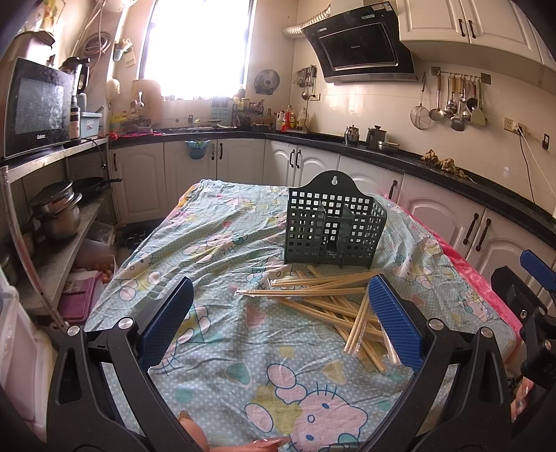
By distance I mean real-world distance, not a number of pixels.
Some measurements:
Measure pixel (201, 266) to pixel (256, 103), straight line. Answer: 2.09 metres
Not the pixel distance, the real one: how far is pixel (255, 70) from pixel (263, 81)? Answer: 0.15 metres
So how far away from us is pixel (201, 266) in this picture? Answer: 0.35 metres
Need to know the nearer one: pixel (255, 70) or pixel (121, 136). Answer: pixel (121, 136)
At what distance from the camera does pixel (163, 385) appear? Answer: 0.15 metres
